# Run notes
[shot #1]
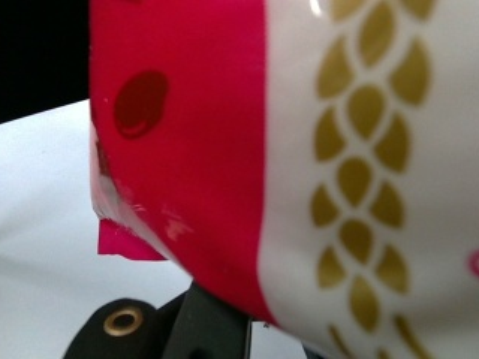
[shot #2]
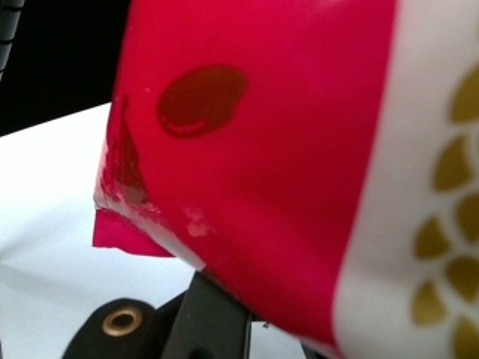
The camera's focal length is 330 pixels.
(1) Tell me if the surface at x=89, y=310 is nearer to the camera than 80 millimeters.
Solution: no
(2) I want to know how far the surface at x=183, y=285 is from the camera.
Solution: About 190 millimeters.
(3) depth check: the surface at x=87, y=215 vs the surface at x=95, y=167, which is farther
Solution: The surface at x=95, y=167 is further.
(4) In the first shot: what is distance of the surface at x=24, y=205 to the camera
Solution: That's 244 millimeters.
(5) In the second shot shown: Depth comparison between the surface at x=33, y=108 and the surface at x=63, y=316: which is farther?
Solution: The surface at x=33, y=108 is the farther one.
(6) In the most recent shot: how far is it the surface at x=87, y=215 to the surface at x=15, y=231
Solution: Roughly 53 millimeters.
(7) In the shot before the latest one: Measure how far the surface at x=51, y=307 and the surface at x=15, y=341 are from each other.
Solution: About 22 millimeters, straight-line.
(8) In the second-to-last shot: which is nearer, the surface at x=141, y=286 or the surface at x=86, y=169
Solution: The surface at x=141, y=286 is in front.
